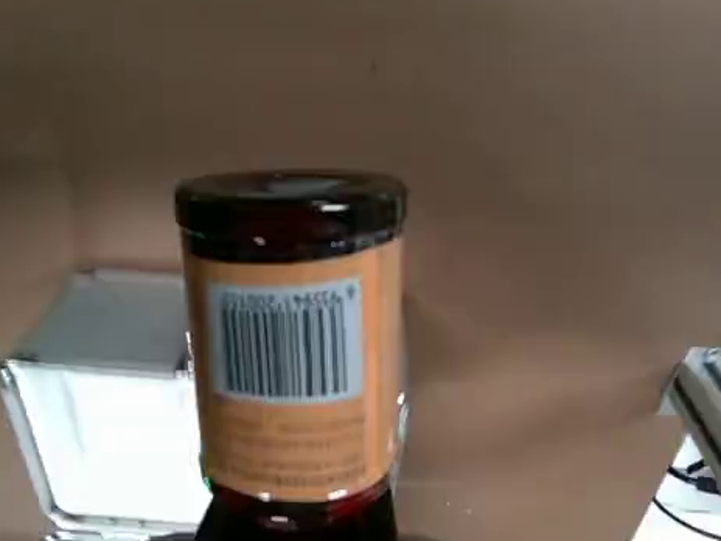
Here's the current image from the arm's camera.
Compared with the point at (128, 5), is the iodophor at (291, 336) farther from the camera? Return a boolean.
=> False
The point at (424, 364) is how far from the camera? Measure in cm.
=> 49.2 cm
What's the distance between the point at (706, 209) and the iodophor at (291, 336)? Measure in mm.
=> 405 mm
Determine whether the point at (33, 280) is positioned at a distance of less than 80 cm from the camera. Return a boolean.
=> True
